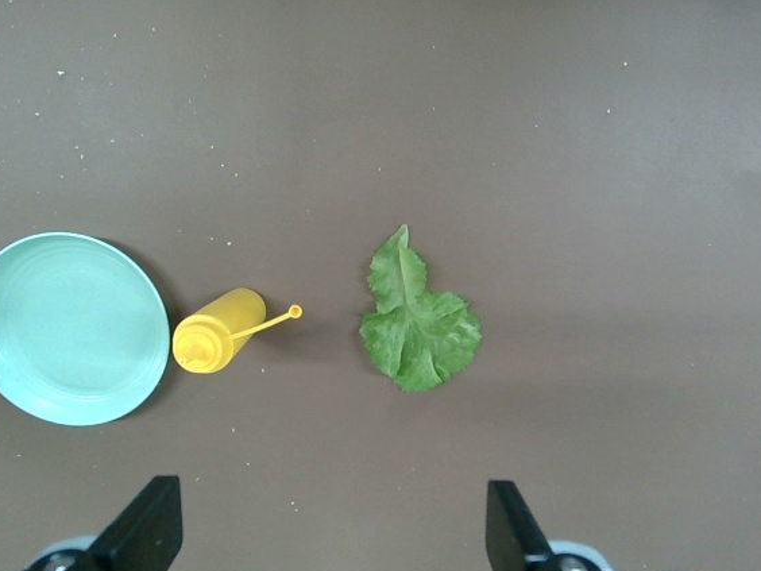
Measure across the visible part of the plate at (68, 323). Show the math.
Actual size: about 19.7 cm
Edges: (68, 232), (68, 424)
Size in pixels = 424 - 232 = 192 px
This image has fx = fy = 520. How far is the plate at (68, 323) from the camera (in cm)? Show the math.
Depth = focal length * actual size / size in pixels = 520 * 19.7 / 192 = 53.4 cm
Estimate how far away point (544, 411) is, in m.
0.566
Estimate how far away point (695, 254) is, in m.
0.537
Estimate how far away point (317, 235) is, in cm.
52.8
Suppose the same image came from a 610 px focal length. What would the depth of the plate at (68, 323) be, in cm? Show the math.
Depth = focal length * actual size / size in pixels = 610 * 19.7 / 192 = 62.6 cm
